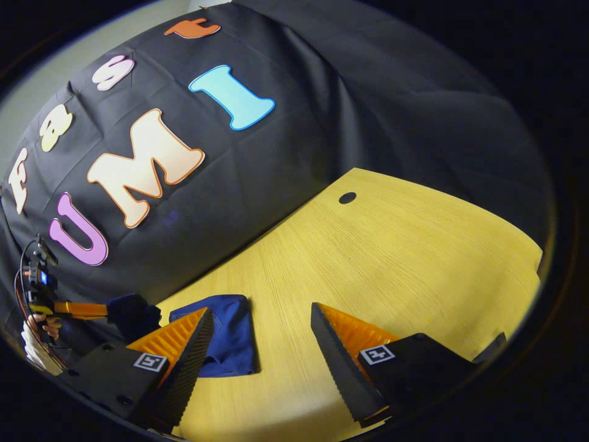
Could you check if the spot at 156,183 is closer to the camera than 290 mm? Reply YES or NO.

NO.

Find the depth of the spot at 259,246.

674 mm.

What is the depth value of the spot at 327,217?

600 mm.

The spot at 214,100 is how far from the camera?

555 mm.

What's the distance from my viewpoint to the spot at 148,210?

559 mm.

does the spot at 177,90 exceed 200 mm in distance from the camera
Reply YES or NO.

YES.

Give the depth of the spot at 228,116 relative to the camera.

585 mm.

